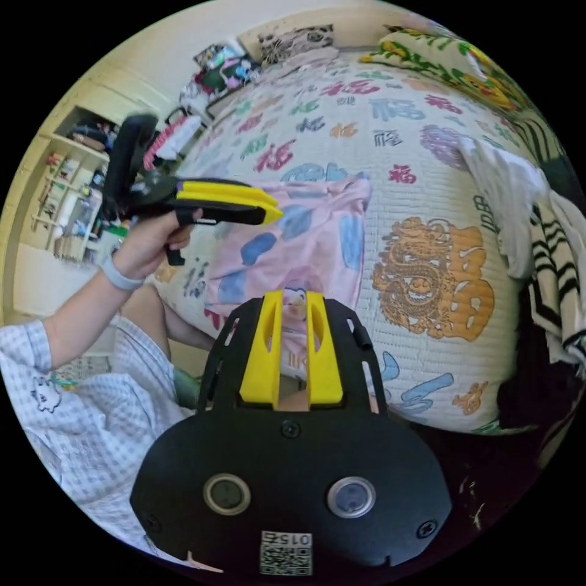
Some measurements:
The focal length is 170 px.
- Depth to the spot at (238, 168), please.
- About 407 mm
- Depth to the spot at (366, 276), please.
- About 235 mm
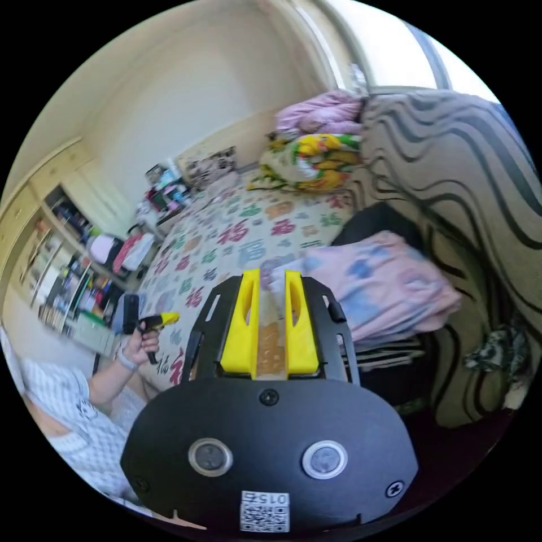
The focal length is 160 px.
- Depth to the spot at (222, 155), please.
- About 1523 mm
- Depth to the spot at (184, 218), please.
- About 1530 mm
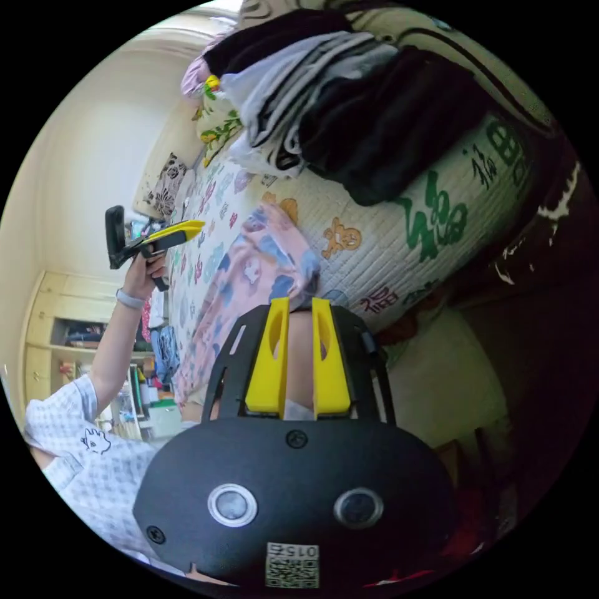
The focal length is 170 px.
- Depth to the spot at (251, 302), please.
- About 374 mm
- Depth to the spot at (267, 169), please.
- About 323 mm
